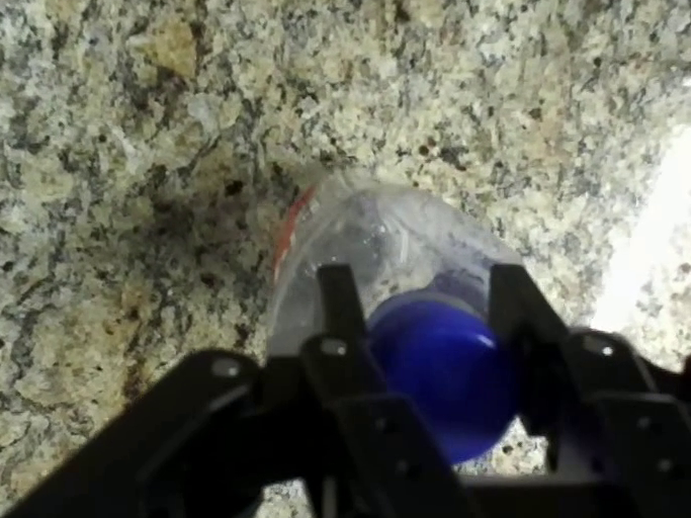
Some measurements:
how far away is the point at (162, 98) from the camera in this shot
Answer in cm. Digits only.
30.2
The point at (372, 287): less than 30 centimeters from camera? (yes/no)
Yes.
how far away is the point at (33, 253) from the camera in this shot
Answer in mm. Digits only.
307
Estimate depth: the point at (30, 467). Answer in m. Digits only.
0.323
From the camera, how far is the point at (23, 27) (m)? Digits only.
0.290
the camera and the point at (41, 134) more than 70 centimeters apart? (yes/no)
No.
